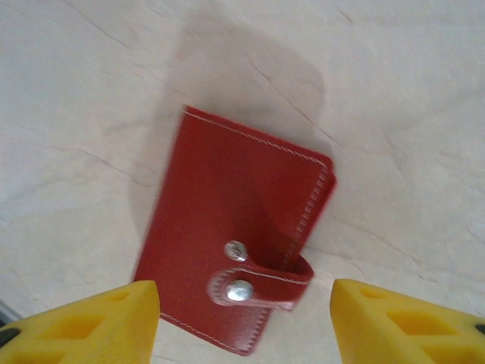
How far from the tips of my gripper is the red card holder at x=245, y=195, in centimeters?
4.7
